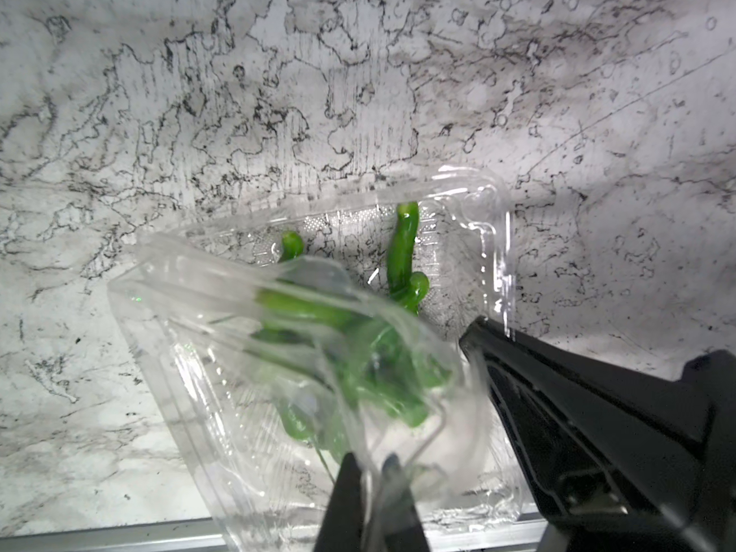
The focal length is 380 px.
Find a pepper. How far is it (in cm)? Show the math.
Position in the image: (401, 250)
Endpoints: (394, 293), (408, 202)
Apparent size = sqrt((408 - 394)^2 + (293 - 202)^2) = 92 px
Real size: about 4.4 cm
Distance from the camera = focal length * real size / apparent size = 380 * 4.4 / 92 = 18.2 cm
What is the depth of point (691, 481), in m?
0.103
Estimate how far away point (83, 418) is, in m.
0.208
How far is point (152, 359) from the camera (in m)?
0.201
